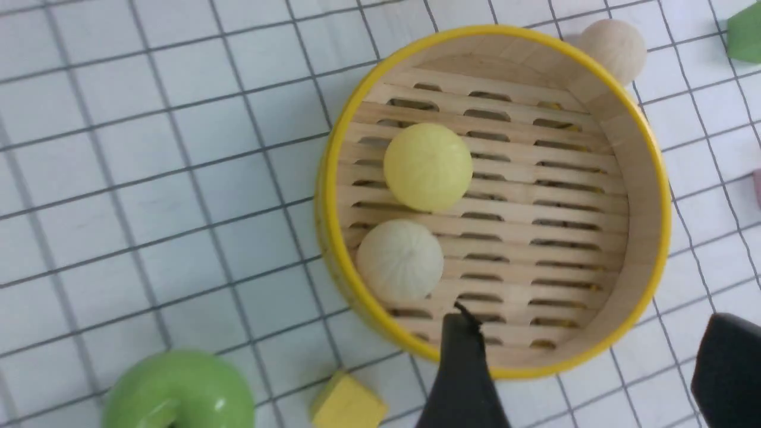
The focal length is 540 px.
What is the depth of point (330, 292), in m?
0.36
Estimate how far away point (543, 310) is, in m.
0.35
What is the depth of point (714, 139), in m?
0.44
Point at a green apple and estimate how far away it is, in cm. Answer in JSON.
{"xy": [183, 390], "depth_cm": 27.9}
